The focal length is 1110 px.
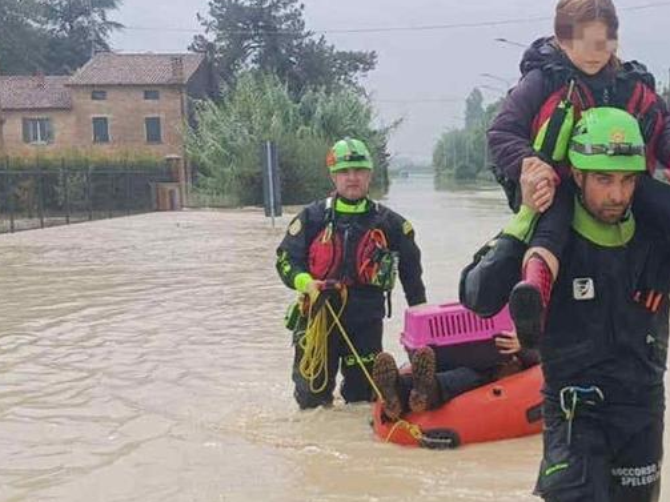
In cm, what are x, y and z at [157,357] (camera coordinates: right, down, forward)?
(-144, 88, 950)

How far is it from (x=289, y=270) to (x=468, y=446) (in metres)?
1.47

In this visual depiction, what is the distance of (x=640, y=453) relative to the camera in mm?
3769

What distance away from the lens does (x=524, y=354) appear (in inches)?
252

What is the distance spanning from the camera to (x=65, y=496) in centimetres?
565

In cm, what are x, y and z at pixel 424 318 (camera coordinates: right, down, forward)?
(50, 38, 618)

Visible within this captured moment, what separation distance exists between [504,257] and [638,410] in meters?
0.72

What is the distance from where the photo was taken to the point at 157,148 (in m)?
61.6

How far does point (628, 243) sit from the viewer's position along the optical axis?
146 inches

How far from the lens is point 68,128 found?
63.2 metres

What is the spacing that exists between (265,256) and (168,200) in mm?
25425

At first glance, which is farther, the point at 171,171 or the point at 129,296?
the point at 171,171

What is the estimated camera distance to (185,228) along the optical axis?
97.8 ft

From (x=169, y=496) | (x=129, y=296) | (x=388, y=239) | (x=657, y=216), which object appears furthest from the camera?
(x=129, y=296)

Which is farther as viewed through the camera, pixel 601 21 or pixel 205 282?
pixel 205 282

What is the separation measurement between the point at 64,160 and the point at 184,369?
114ft

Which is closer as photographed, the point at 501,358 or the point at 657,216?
the point at 657,216

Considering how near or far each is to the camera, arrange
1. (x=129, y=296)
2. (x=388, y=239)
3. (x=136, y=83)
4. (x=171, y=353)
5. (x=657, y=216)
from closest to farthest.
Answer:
(x=657, y=216) → (x=388, y=239) → (x=171, y=353) → (x=129, y=296) → (x=136, y=83)

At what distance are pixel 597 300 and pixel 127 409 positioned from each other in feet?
14.9

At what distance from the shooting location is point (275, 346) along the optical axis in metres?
9.86

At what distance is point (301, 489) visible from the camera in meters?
5.61

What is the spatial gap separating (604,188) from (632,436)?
87 centimetres

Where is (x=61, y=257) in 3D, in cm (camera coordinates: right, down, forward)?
(-483, 12, 2091)
